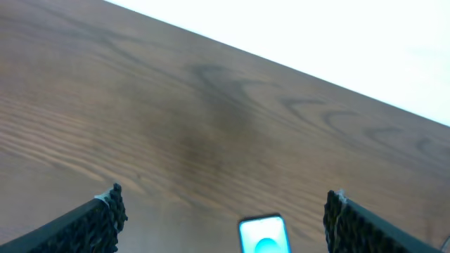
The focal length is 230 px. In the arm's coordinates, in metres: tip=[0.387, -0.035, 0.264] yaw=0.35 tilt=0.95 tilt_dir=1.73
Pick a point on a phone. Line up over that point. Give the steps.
Phone: pixel (263, 232)
Going straight down, the gripper lands at: (178, 231)
Error right in the image ≈ 0.128 m
Error up in the image ≈ 0.001 m
Image right, in the arm's axes = (cos(yaw), sin(yaw)) = (cos(0.35), sin(0.35)) = (0.939, 0.343)
Image up, in the arm's axes = (-sin(yaw), cos(yaw)) = (-0.343, 0.939)
Move = error right × image right + error up × image up = 0.128 × (0.939, 0.343) + 0.001 × (-0.343, 0.939) = (0.120, 0.045) m
New position = tip + move = (0.387, -0.035) + (0.120, 0.045) = (0.507, 0.010) m
Length of the move = √(0.120² + 0.045²) = 0.128 m
Lined up already (within 0.02 m)? 0.128 ≥ 0.02, so no
